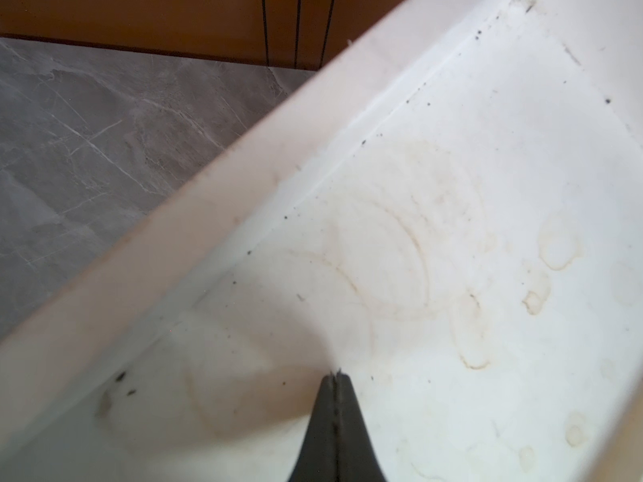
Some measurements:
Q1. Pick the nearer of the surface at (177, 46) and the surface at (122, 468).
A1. surface at (122, 468)

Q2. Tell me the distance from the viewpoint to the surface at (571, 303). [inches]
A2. 4.5

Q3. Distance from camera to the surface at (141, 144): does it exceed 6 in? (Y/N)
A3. Y

